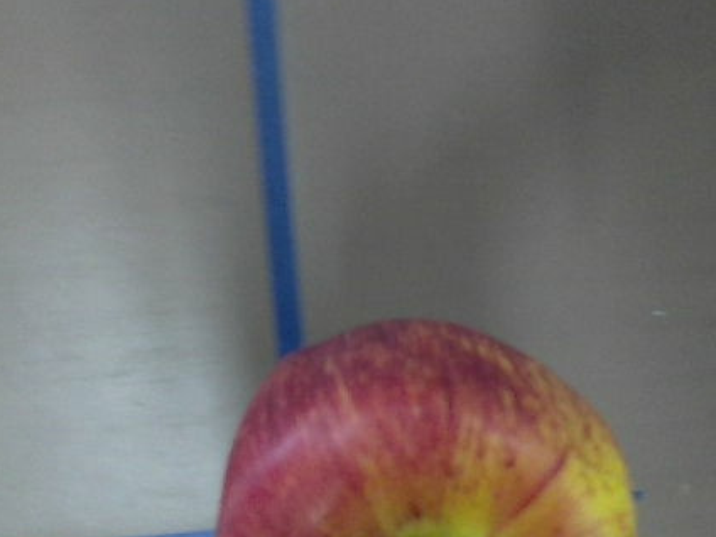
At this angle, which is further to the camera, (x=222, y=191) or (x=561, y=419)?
(x=222, y=191)

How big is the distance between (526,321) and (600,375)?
0.118 feet

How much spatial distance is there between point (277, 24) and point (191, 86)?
0.036 meters

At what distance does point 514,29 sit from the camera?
27.0 centimetres

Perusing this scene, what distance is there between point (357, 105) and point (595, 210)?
9.3cm

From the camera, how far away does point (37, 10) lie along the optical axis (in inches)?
10.48

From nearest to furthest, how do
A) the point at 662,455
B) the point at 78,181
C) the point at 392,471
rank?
the point at 392,471 < the point at 78,181 < the point at 662,455

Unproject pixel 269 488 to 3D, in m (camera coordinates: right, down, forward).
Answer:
(-0.013, 0.032, 0.111)

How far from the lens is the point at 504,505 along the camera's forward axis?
10.9 cm

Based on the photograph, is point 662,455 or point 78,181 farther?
point 662,455

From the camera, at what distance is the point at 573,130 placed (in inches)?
10.89

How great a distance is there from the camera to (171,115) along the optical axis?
10.75 inches

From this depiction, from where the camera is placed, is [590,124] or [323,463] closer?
[323,463]

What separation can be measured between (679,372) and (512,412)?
20.6 cm

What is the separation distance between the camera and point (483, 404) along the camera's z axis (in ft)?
0.370

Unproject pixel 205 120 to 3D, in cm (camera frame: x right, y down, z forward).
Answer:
(-5.3, -5.1, 27.4)

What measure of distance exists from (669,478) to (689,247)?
91mm

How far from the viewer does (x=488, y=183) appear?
0.280 meters

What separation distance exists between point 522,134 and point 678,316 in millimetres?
90

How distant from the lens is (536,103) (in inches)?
10.82

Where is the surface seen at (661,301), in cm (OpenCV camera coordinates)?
(11.1, 1.2, 28.8)

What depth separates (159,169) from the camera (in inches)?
10.88

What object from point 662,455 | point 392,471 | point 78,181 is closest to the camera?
point 392,471
